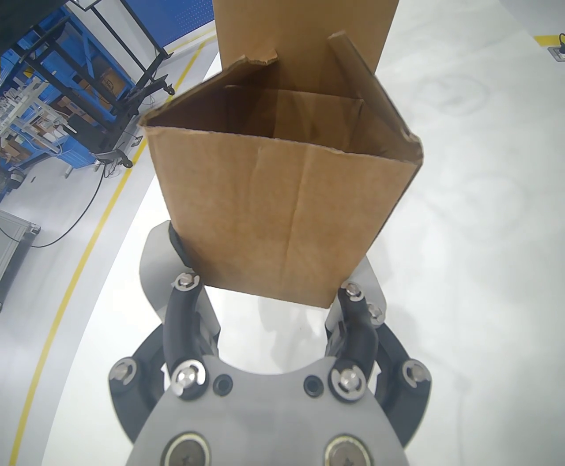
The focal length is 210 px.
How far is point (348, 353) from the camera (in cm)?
6.7
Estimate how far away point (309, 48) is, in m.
0.091
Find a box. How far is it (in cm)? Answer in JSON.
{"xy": [283, 169], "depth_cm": 6.2}
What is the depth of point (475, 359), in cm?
13.8
